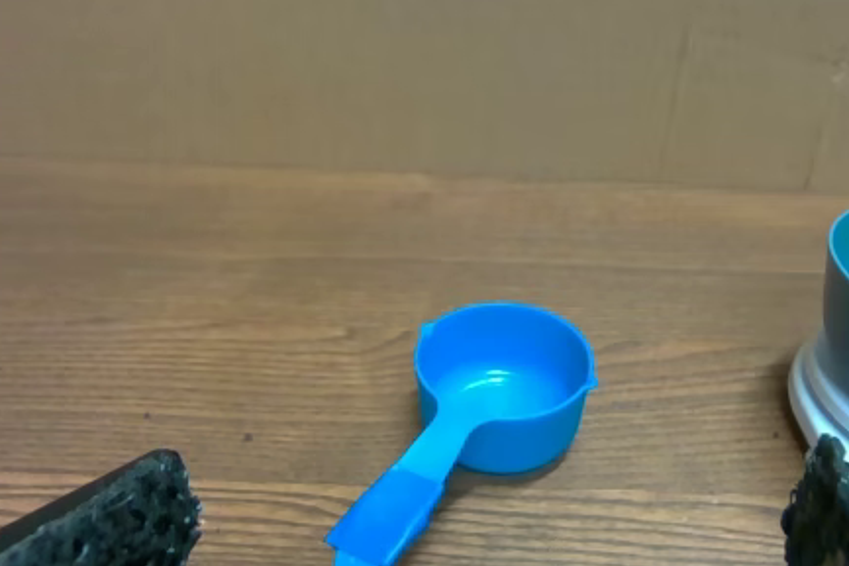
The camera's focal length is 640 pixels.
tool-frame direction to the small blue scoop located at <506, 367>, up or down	down
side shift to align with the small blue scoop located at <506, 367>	right 1 millimetre
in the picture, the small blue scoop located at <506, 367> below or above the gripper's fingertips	above
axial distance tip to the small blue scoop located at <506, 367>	220 millimetres
